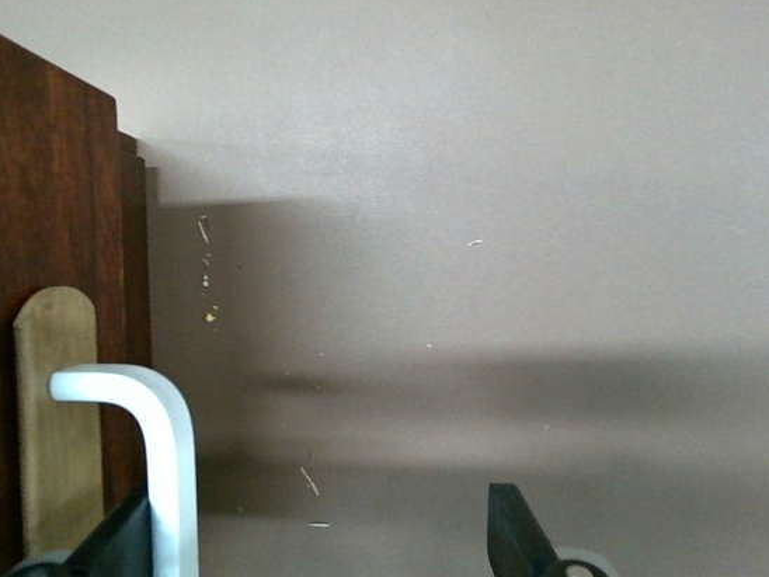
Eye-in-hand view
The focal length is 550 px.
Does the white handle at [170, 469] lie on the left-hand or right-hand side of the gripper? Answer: left
